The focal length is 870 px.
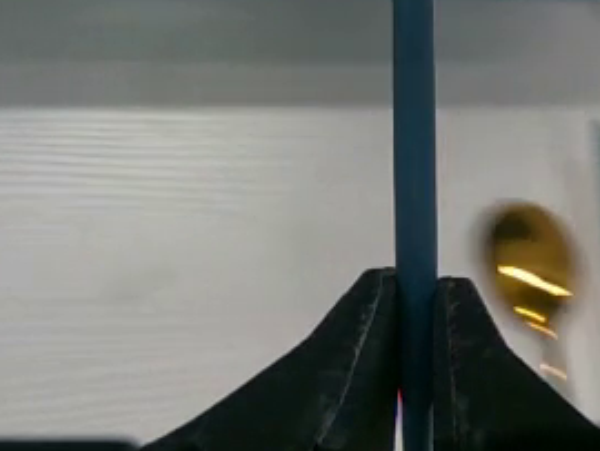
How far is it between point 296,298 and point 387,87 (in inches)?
3.77

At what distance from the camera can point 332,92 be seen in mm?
365

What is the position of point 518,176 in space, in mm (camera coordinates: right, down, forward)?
(93, -21, 363)

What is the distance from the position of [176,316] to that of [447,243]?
4.41 inches

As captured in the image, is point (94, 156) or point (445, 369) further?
point (94, 156)

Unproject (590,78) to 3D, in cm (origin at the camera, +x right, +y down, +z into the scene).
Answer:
(12.8, -6.5, 36.9)

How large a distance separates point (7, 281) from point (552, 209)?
0.22m

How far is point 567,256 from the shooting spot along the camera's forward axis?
0.36 meters

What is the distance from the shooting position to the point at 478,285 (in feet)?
1.17

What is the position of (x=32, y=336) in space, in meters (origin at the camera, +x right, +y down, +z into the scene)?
(-0.099, 0.042, 0.351)

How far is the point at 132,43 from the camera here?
365mm

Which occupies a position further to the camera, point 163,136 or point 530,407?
point 163,136

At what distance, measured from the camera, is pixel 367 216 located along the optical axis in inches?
14.15

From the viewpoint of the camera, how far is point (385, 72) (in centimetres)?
36.6

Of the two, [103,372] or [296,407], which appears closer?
[296,407]

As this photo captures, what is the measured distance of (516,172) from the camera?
14.30 inches

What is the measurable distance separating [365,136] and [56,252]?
12.9 cm

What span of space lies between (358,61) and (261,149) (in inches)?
2.20

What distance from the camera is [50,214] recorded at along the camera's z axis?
35.6 centimetres

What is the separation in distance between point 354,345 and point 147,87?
0.27 metres

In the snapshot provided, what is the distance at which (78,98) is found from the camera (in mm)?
362
